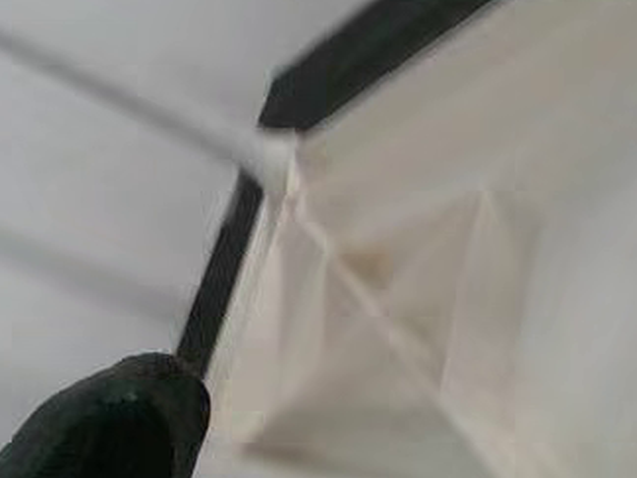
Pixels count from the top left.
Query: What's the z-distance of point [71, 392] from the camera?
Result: Roughly 8.5 centimeters from the viewpoint.
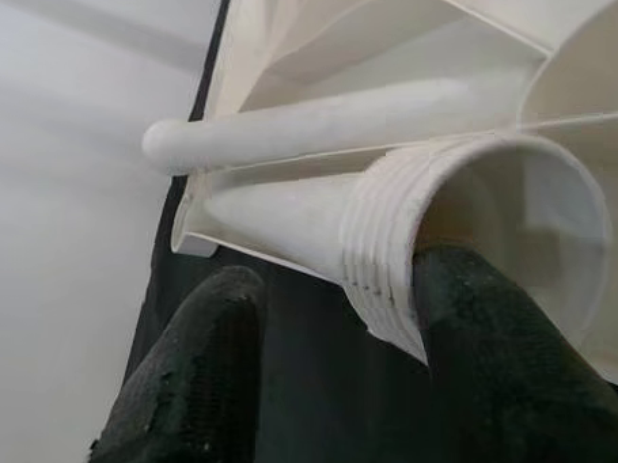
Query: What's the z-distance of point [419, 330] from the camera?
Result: Roughly 9.1 centimeters from the viewpoint.
